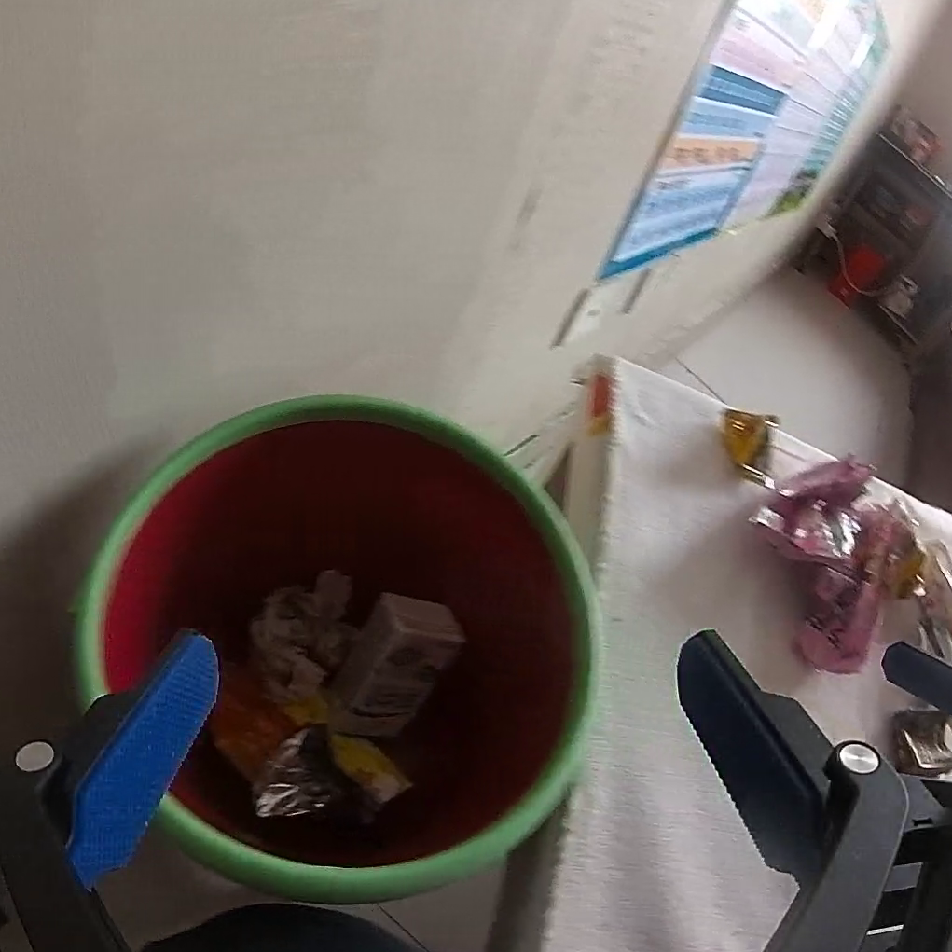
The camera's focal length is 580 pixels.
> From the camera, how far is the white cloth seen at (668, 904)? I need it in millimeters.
211 mm
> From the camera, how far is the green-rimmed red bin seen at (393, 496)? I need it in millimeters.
347 mm
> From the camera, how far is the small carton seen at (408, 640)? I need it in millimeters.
357 mm
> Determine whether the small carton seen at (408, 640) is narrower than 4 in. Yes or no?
yes
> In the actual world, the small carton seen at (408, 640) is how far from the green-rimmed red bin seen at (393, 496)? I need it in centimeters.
9 cm
